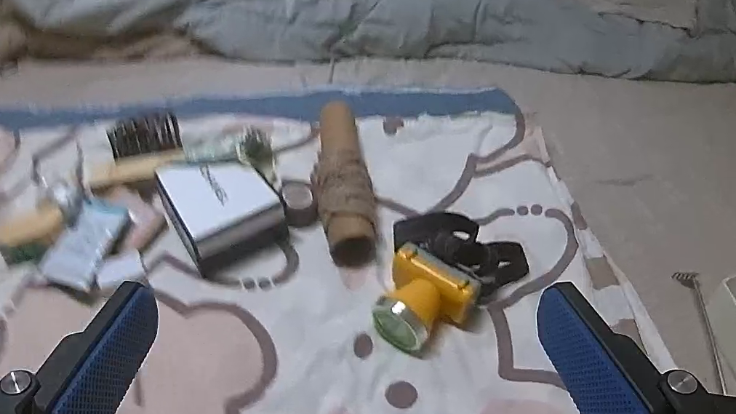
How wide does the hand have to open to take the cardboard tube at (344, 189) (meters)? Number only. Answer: 0.053
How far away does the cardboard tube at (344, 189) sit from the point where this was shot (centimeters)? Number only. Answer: 41.1
